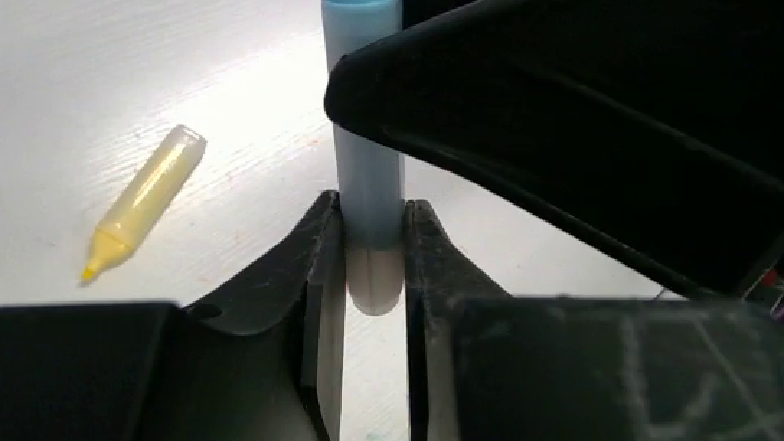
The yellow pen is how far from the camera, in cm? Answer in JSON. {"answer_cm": 31.8}
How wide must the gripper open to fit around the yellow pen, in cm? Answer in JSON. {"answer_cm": 2.4}
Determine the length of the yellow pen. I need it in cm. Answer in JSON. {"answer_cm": 10.2}
